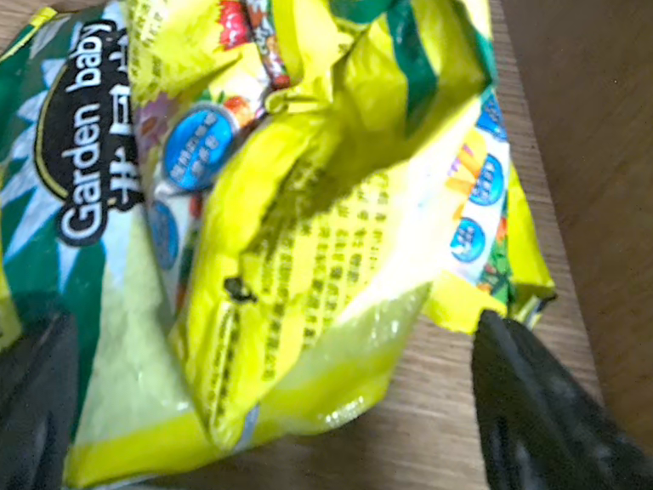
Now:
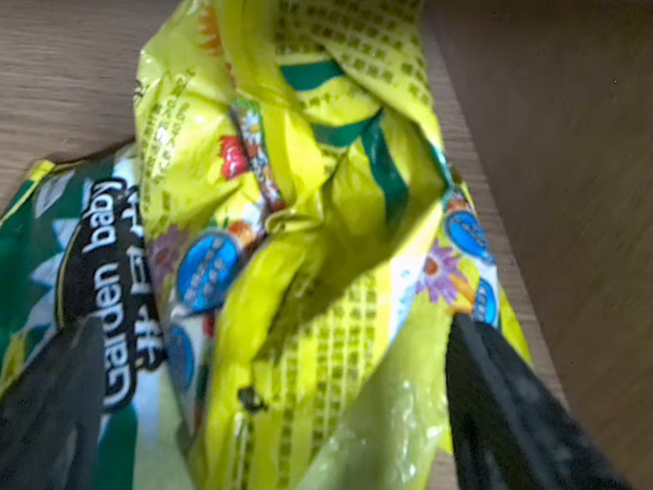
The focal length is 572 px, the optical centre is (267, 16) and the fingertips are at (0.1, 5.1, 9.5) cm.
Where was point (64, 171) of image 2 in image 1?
[63, 17]
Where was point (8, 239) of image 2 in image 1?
[4, 78]
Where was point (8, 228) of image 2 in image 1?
[5, 68]
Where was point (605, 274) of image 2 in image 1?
[634, 155]
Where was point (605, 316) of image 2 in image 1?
[628, 198]
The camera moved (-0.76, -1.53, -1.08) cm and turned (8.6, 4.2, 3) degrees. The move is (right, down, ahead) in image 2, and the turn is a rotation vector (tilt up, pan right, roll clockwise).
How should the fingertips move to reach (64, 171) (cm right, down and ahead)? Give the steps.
Same point in image 1: (63, 17)
Lens distortion: small, but non-square pixels can throw off triangulation
Depth by eye ≈ 15.9 cm
Right of the camera ≈ -5.7 cm
Down from the camera ≈ 4.0 cm
From the fingertips = (right, down, depth) − fingertips = (-5.7, 4.0, 15.9) − (0.1, 5.1, 9.5) = (-5.8, -1.1, 6.4) cm
Between the fingers? no
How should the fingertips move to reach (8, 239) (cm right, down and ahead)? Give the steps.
Same point in image 1: (4, 78)
Lens distortion: small, but non-square pixels can throw off triangulation
Depth by eye ≈ 14.8 cm
Right of the camera ≈ -6.7 cm
Down from the camera ≈ 5.4 cm
From the fingertips = (right, down, depth) − fingertips = (-6.7, 5.4, 14.8) − (0.1, 5.1, 9.5) = (-6.8, 0.3, 5.3) cm
Between the fingers? no
